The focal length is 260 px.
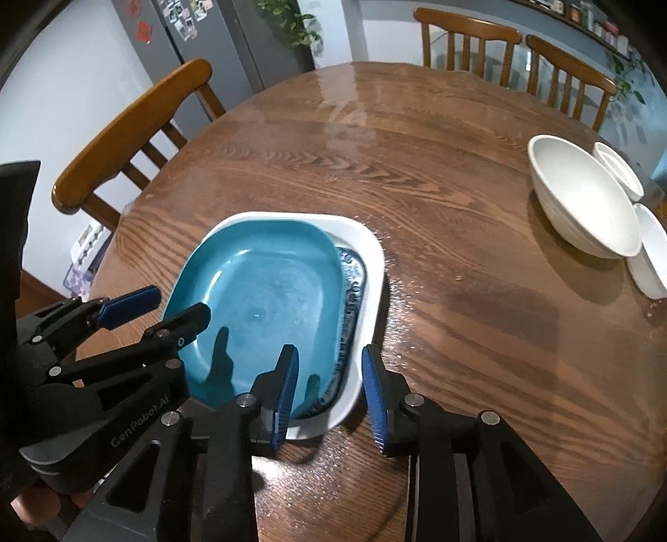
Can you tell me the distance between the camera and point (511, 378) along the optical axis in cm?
13.2

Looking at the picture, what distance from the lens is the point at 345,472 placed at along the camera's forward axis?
0.13 meters

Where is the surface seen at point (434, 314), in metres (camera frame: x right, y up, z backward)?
(0.070, -0.019, -0.163)

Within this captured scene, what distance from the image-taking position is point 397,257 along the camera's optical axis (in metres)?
0.19

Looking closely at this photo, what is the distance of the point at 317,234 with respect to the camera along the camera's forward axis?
0.536ft

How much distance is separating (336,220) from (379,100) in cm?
27.6

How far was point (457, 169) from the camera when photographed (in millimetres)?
219

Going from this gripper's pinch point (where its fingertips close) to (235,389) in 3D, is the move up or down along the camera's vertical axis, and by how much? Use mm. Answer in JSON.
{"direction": "down", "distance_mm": 31}

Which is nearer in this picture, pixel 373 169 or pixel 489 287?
pixel 489 287

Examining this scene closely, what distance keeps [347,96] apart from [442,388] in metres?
0.41

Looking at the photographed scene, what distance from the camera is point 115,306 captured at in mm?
120

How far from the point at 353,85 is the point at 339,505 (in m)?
0.54

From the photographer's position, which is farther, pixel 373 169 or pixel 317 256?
pixel 373 169

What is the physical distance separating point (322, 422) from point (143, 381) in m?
0.09

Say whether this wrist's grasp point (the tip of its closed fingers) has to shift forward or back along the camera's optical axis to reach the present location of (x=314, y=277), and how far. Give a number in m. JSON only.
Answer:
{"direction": "forward", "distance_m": 0.042}

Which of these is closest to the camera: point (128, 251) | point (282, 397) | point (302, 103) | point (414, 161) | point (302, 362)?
point (282, 397)

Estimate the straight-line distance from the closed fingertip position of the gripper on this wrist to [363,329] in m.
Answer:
0.03

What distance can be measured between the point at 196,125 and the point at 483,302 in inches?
63.55

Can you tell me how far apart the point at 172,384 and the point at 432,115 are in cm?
38.4

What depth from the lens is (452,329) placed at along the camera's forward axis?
0.16 metres

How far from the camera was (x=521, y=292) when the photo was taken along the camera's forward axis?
156 mm

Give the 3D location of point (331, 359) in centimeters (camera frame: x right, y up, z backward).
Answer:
(0.0, -4.0, -13.7)

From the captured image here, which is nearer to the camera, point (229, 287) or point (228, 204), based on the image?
point (229, 287)

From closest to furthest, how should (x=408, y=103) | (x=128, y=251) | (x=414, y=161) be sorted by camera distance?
(x=414, y=161)
(x=128, y=251)
(x=408, y=103)

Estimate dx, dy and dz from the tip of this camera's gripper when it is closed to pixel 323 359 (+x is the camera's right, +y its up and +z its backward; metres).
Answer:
(-0.005, -0.006, -0.015)

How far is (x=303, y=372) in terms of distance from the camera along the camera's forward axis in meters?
0.15

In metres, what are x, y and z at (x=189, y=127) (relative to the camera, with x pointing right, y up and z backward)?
(-0.949, 1.059, -1.288)
